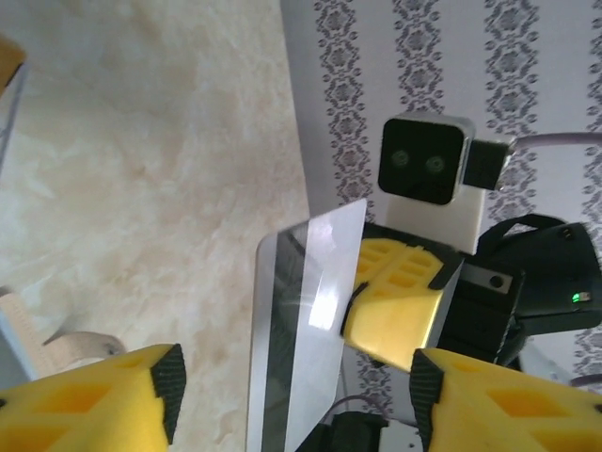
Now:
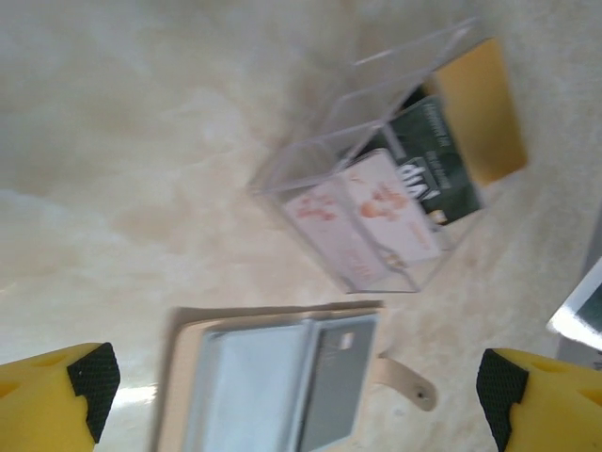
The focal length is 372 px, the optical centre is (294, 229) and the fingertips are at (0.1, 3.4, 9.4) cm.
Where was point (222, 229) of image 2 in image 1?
out of view
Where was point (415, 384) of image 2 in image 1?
[102, 344]
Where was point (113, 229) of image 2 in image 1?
out of view
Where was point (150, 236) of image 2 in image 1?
out of view
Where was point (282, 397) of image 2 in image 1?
out of view
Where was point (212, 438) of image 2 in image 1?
out of view
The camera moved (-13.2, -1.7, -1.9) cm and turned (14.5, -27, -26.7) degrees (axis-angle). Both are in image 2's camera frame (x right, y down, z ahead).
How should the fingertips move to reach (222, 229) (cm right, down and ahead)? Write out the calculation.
Match in image 1: out of view, so can't triangulate
Estimated depth: about 18.0 cm
Right of the camera = (x - centre x) * depth / focal length = (222 - 294) * 18.0 / 372 = -3.5 cm
Down from the camera = (y - centre y) * depth / focal length = (229 - 229) * 18.0 / 372 = 0.0 cm
From the fingertips = (right, down, depth) - fingertips = (-3.5, 0.0, 18.0) - (0.1, 3.4, 9.4) = (-3.6, -3.4, 8.6) cm
Is that point where the fingertips would close? no
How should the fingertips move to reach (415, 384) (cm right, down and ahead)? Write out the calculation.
Match in image 1: (102, 344)
Lens distortion: small
With the camera's turn undone = (102, 344) rotated by (-14.5, 27, 26.7) degrees = (231, 372)
Disparity in x = 231 - 415 = -184 px
Pixels from centre = 231 - 294 = -63 px
Depth = (focal length * move right - pixels from centre * move ahead) / disparity = (372 * (-13.2) - (-63) * (-1.9)) / (-184) = (-4910.4 - 119.7) / (-184) = -5030.1 / (-184) = 27.3 cm
Right of the camera = (x - centre x) * depth / focal length = (415 - 294) * 27.3 / 372 = 8.9 cm
Down from the camera = (y - centre y) * depth / focal length = (384 - 229) * 27.3 / 372 = 11.4 cm
From the fingertips = (right, down, depth) - fingertips = (8.9, 11.4, 27.3) - (0.1, 3.4, 9.4) = (8.8, 8.0, 17.9) cm
Is that point where the fingertips would close? no
